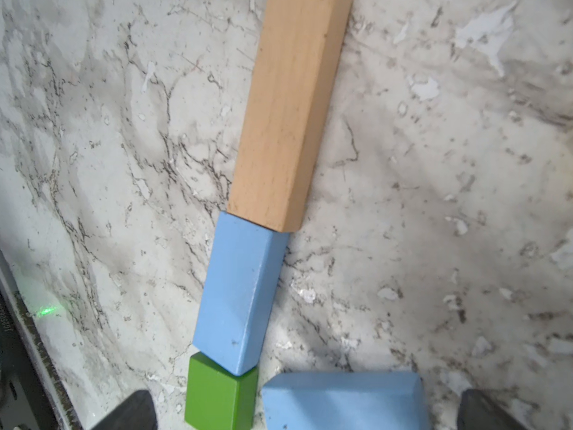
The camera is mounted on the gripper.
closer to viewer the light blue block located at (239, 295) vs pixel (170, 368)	light blue block located at (239, 295)
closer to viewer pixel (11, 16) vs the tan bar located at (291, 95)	tan bar located at (291, 95)
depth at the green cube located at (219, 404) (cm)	13.4
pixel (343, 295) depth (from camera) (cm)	12.2
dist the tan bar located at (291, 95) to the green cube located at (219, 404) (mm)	123
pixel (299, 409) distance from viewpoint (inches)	4.5
